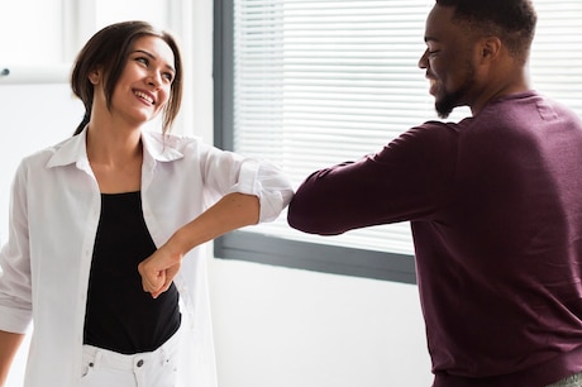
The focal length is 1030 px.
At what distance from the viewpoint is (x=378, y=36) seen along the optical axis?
3235 millimetres

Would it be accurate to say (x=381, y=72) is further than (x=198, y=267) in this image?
Yes

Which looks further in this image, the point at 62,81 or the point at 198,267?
the point at 62,81

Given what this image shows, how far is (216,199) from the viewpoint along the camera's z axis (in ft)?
6.99

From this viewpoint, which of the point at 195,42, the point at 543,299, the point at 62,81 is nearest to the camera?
the point at 543,299

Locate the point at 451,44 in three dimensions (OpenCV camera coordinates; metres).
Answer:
(0.28, -0.26, 1.79)

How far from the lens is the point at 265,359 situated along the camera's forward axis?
3.49m

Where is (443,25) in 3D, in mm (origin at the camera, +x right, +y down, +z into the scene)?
(266, -292, 1801)

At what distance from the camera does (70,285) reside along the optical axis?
1931 millimetres

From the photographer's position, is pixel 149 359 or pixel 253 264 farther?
pixel 253 264

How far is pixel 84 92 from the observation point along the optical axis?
2.07 m

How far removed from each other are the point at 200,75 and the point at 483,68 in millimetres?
1977

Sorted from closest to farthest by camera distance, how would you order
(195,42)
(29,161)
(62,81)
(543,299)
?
1. (543,299)
2. (29,161)
3. (62,81)
4. (195,42)

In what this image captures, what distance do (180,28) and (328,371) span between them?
1.28m

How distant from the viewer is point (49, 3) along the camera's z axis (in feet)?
10.6

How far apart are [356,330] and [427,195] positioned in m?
1.62

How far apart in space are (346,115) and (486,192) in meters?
1.71

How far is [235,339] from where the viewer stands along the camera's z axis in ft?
11.7

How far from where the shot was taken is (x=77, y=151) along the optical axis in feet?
6.50

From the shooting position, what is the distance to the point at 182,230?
1.87m

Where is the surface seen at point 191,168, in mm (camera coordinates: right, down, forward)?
(-198, -49, 2051)

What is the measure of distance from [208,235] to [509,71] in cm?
61

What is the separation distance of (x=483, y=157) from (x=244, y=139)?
6.67 ft
